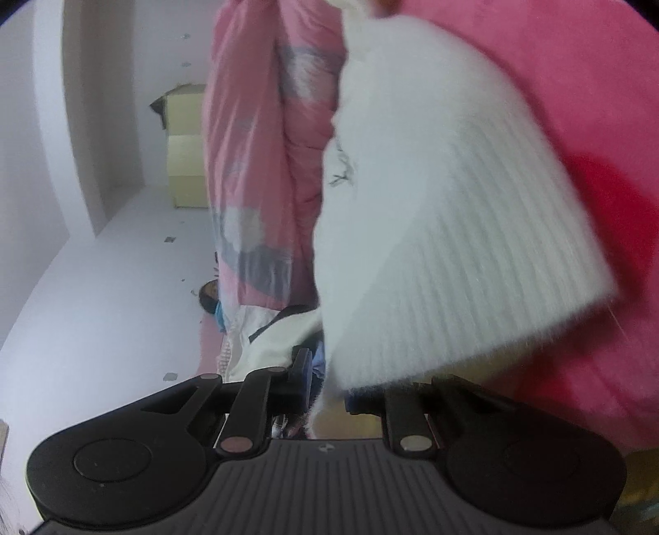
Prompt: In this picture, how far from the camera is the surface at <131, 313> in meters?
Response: 1.70

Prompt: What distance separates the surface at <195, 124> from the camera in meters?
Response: 2.01

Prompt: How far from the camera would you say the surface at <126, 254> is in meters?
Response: 2.06

